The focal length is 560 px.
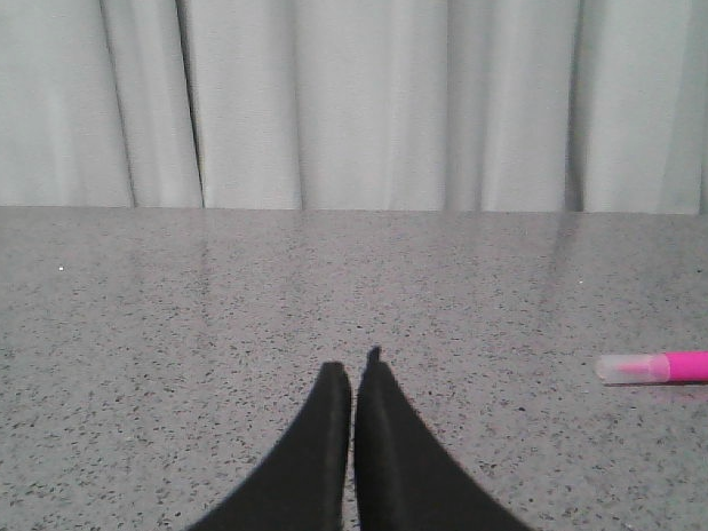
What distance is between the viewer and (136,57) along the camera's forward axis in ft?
1.850

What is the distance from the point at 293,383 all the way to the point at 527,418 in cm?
12.0

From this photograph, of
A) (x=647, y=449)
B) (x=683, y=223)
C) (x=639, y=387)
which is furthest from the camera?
(x=683, y=223)

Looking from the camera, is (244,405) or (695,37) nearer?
(244,405)

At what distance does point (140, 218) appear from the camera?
57.6cm

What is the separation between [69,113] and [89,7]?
106 mm

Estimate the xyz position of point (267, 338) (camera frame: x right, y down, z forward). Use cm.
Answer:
(-5.3, 4.4, 34.8)

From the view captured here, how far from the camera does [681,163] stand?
1.993 feet

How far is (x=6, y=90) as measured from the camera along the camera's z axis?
567mm

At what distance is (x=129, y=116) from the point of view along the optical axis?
58.8 cm

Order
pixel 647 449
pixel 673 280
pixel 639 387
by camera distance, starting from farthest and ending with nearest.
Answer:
pixel 673 280 → pixel 639 387 → pixel 647 449

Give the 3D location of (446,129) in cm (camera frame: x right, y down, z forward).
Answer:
(9.9, -14.4, 59.5)

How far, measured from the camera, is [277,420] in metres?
0.275

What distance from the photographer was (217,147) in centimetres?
58.4

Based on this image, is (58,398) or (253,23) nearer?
(58,398)

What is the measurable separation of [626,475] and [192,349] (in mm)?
231

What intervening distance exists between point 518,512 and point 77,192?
0.550 metres

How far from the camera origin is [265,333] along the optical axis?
0.352 metres

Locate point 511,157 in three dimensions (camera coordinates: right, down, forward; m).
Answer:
(0.170, -0.116, 0.603)

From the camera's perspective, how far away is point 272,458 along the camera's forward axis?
3.08 inches

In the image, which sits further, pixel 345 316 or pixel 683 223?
pixel 683 223

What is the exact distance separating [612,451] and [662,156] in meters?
0.449

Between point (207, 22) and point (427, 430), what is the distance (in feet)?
1.759
